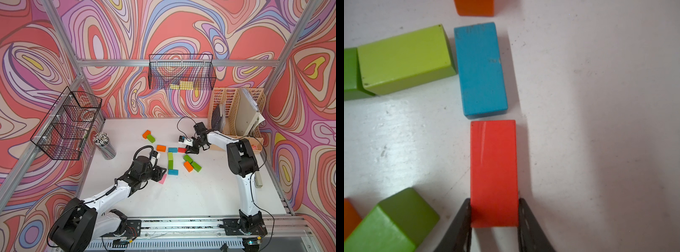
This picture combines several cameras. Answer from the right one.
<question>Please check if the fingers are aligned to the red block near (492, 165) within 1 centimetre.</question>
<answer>nope</answer>
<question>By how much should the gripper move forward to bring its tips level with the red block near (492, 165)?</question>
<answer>5 millimetres</answer>
